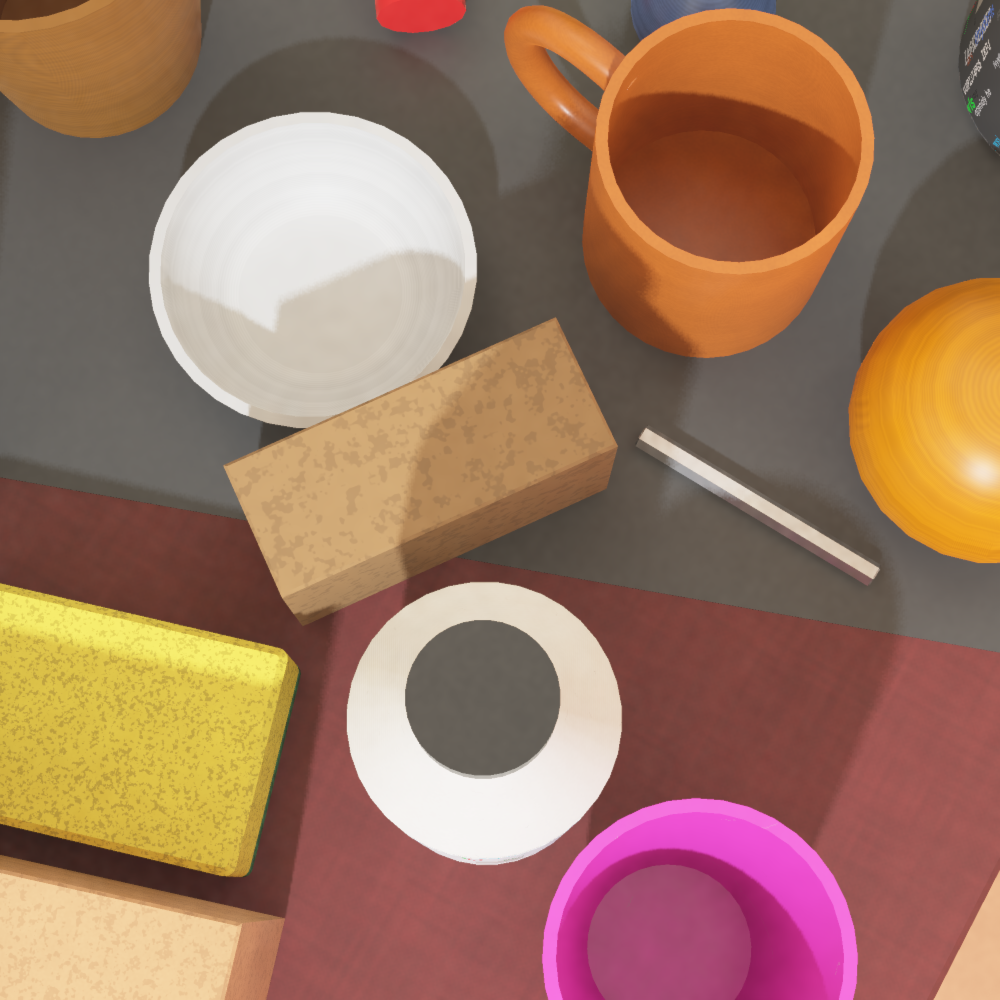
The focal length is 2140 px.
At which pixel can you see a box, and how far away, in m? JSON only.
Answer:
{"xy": [425, 472], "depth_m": 0.527}

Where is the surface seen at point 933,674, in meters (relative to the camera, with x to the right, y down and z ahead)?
(0.117, 0.047, 0.576)

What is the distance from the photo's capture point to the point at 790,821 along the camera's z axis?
22.41 inches

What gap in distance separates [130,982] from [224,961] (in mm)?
21

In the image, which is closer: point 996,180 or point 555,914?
point 555,914

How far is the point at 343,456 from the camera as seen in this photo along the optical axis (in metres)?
0.528

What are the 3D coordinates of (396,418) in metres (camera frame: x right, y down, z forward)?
(-0.026, -0.020, 0.529)

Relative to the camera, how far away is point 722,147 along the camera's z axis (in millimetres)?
598

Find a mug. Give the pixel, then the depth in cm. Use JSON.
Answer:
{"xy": [706, 168], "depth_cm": 59.7}

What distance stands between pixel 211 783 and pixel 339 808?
0.162 feet

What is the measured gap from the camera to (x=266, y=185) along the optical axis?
23.18 inches

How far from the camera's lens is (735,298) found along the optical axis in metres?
0.533

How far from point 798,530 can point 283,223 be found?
0.541ft

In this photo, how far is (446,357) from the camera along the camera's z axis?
56.2 cm

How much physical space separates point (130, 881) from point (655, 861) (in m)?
0.138

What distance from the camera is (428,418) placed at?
1.737 ft

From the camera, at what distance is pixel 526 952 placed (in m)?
0.563

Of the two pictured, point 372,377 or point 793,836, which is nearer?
point 793,836

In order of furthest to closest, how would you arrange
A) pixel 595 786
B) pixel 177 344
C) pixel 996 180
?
pixel 996 180 → pixel 177 344 → pixel 595 786
